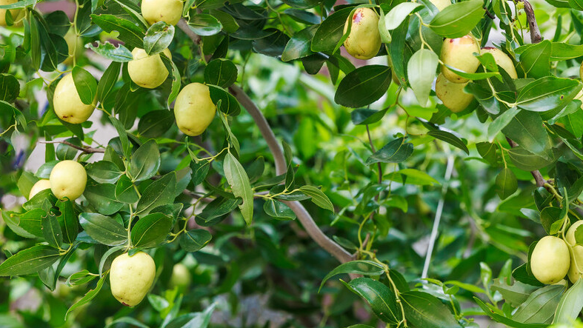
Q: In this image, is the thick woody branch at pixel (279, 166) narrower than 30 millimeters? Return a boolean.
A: True
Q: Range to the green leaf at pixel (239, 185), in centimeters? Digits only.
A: 61.1
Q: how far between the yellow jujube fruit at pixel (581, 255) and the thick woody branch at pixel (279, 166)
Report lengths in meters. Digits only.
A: 0.283
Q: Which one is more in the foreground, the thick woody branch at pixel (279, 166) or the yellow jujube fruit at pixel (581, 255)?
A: yellow jujube fruit
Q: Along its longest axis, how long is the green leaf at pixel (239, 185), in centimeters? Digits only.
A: 5.0
